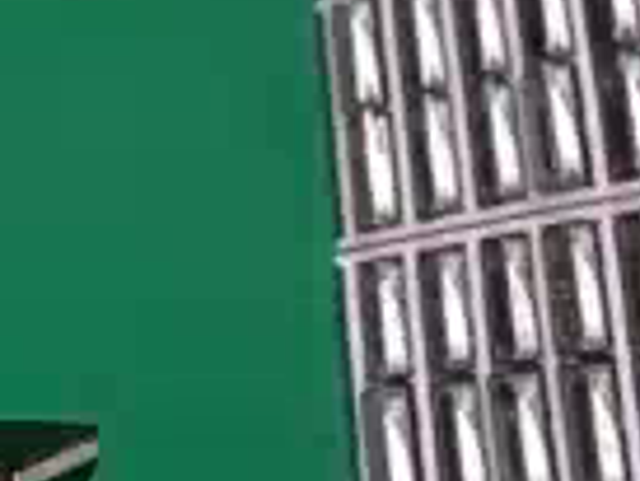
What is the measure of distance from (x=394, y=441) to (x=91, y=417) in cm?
19.8

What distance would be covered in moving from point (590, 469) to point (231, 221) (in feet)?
0.779

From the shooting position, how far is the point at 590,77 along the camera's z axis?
0.556 meters

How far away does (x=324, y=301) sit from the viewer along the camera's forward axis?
0.628m

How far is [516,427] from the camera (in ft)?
1.863

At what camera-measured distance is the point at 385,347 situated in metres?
0.616

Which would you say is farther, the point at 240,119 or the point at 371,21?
the point at 371,21

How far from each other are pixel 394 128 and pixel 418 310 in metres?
0.114

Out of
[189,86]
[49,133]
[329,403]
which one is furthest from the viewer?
[329,403]

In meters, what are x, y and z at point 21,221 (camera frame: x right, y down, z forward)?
(-0.120, -0.009, 0.453)

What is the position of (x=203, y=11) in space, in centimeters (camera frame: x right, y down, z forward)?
(-6.1, -12.6, 57.3)

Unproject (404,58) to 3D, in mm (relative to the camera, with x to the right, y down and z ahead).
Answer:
(54, -114, 630)

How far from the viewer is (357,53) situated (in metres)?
0.645

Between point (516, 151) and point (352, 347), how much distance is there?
0.517ft

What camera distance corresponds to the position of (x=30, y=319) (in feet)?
1.474

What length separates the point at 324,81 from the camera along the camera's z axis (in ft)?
2.184

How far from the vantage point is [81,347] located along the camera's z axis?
18.46 inches

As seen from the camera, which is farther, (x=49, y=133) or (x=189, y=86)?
(x=189, y=86)

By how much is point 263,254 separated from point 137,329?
10.9 centimetres

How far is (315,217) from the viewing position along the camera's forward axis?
2.079 ft

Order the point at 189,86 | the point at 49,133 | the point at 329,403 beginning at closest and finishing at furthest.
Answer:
the point at 49,133
the point at 189,86
the point at 329,403

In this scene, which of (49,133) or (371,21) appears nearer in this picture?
(49,133)

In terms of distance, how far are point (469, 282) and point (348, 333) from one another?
0.089 metres
